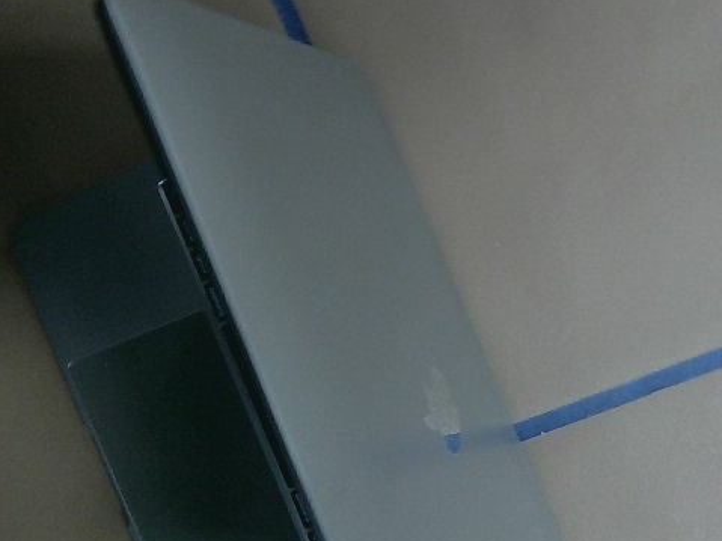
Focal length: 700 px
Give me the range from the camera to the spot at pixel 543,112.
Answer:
346 millimetres
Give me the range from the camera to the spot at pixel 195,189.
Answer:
157 millimetres
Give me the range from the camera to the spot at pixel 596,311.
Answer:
354 millimetres
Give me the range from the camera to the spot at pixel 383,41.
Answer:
352 millimetres
